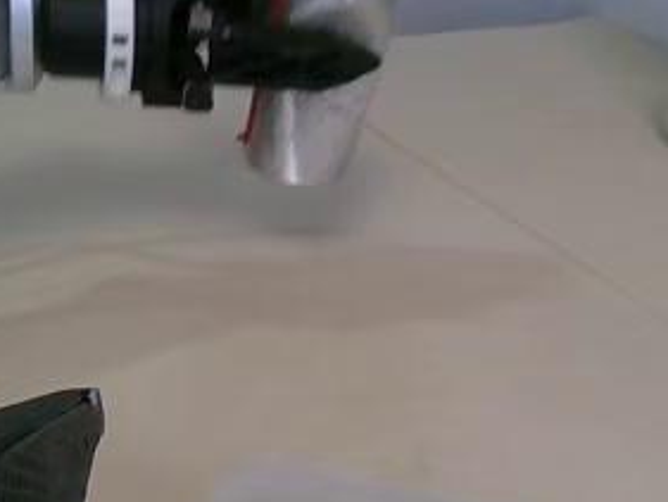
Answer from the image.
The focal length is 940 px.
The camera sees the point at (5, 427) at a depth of 8.4 centimeters.
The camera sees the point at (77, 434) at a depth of 9.6 centimeters.
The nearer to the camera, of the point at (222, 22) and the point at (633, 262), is the point at (222, 22).
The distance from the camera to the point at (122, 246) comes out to 49.8 centimeters.
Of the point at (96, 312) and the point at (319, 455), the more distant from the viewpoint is the point at (96, 312).
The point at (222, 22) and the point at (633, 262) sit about 26.2 centimeters from each other.
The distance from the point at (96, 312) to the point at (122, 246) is 6.8 centimeters.
